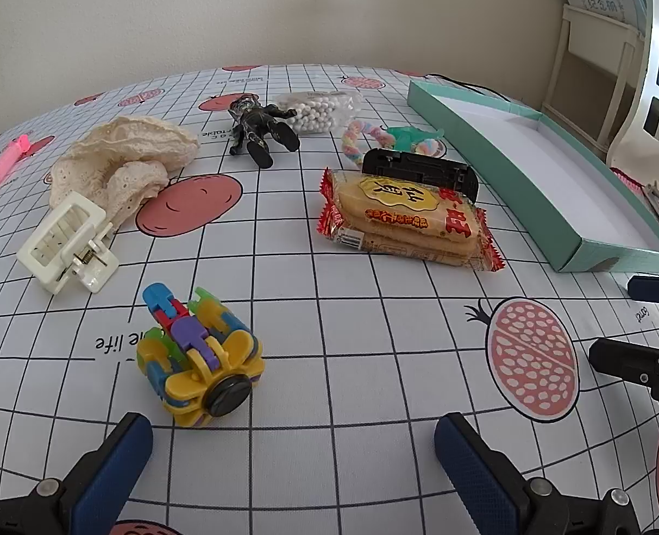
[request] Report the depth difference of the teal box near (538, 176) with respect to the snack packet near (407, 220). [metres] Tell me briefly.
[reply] 0.119 m behind.
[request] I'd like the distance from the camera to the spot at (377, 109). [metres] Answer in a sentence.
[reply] Its depth is about 0.346 m.
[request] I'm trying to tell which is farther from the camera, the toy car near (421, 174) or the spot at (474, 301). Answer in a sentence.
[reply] The more distant is the toy car near (421, 174).
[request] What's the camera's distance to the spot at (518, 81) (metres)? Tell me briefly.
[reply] Depth: 0.580 m.
